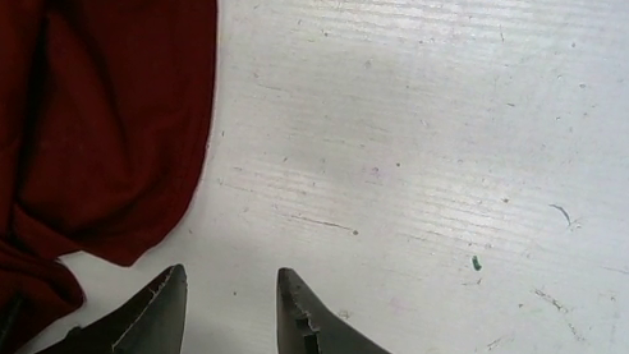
Relative to my gripper, is the red fabric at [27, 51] on the left or the right?
Left.
Camera distance of the red fabric?
224 mm.
